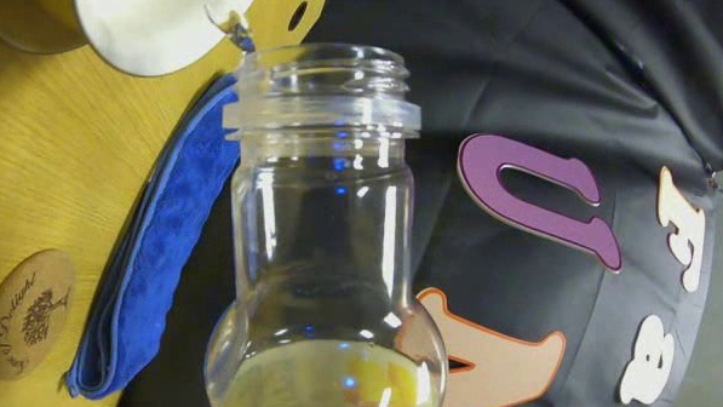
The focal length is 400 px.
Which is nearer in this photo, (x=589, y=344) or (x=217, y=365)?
(x=217, y=365)

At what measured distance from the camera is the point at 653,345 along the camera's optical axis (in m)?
0.629

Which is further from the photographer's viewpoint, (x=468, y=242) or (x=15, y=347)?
(x=468, y=242)

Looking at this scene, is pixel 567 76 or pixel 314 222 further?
pixel 567 76

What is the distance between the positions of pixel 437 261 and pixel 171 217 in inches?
15.14

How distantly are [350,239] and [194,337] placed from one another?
0.481m

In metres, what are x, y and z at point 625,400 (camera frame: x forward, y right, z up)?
(0.574, 0.579, -0.445)

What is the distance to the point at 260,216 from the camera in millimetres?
77

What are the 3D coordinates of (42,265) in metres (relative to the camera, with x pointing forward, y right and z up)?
(0.178, -0.199, -0.037)

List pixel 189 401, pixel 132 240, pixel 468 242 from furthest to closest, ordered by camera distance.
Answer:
1. pixel 468 242
2. pixel 189 401
3. pixel 132 240

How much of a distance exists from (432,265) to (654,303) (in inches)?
22.11

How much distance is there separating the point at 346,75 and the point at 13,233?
0.657 feet

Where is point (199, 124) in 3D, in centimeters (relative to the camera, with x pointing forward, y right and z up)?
(32.2, -14.4, 8.5)

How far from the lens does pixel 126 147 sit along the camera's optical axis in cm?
24.7

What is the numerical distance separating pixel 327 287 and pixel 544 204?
0.641m

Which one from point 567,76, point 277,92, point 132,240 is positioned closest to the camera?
point 277,92

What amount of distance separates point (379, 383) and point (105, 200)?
26.1 centimetres

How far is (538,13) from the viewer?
0.641 meters

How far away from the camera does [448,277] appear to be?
0.563 metres

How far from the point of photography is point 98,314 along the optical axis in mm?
266

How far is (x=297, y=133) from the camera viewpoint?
0.238 feet

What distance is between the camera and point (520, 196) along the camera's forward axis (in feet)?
2.025

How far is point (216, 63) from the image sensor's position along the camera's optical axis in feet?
1.108
